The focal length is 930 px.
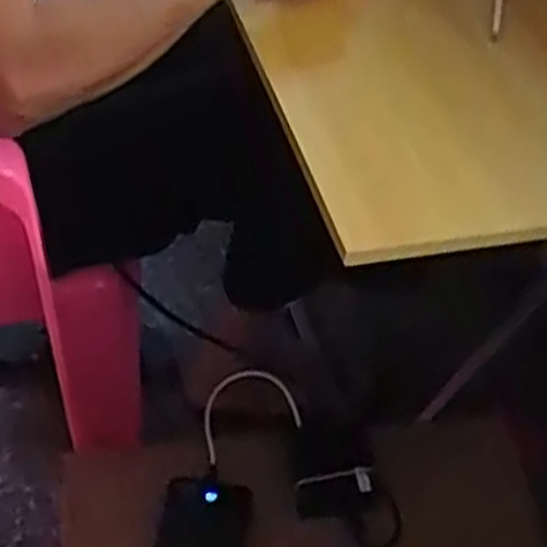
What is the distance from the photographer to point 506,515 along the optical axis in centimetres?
83.3

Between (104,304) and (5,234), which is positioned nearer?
(5,234)

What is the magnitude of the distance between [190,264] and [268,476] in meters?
0.292

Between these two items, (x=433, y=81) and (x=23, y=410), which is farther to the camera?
(x=23, y=410)

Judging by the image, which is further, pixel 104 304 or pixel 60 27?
pixel 104 304

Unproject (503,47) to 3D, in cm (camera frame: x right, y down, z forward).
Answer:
(18.7, -18.3, 74.4)

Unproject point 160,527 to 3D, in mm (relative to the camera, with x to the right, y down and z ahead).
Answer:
(-96, 218, 800)

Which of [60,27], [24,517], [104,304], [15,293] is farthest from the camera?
[24,517]

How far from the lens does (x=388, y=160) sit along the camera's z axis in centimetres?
73.7

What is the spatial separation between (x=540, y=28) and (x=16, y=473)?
736 millimetres

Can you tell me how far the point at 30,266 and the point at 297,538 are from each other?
322mm

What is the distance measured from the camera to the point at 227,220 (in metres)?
0.987

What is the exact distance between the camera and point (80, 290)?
33.16 inches

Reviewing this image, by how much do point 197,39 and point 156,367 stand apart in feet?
1.972

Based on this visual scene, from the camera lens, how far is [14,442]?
1.101m

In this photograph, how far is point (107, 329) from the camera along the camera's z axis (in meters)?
0.898

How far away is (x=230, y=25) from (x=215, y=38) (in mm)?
16

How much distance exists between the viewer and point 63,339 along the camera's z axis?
0.855 meters

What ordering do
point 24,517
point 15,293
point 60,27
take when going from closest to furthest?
point 60,27 < point 15,293 < point 24,517

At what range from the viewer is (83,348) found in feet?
2.892

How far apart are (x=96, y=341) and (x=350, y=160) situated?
32.2cm

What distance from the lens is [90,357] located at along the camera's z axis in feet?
2.943

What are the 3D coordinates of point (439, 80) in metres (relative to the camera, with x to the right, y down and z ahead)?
(0.133, -0.155, 0.736)
